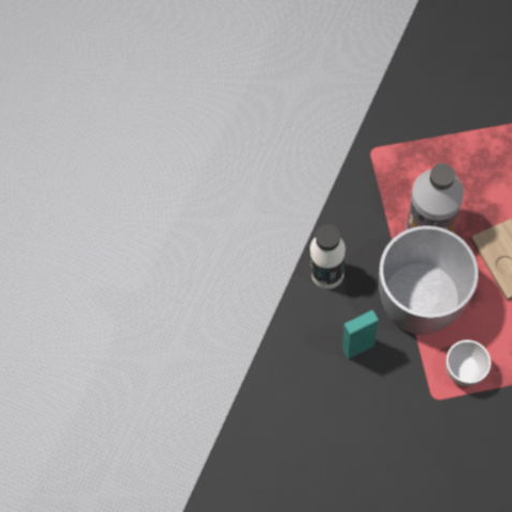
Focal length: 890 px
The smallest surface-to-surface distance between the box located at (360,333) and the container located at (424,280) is 0.028m.
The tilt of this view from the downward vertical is 23°.
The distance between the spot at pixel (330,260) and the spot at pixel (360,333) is 0.099m.
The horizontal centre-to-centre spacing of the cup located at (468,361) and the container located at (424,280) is 0.111m.
